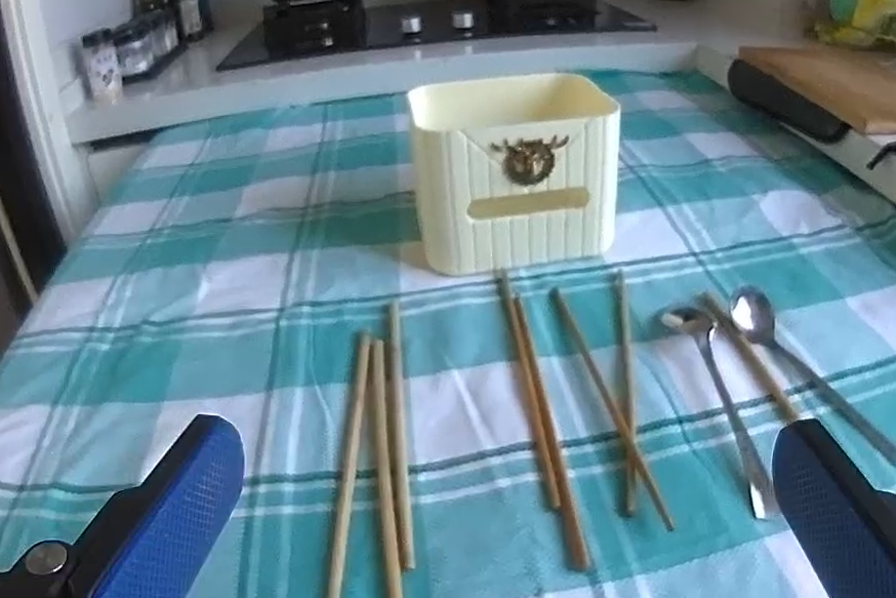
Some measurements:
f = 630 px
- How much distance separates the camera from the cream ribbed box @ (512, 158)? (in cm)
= 46.5
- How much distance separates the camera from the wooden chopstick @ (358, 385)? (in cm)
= 39.8
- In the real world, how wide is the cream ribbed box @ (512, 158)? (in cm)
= 15.7
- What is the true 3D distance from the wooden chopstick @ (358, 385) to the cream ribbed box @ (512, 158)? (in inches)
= 7.7
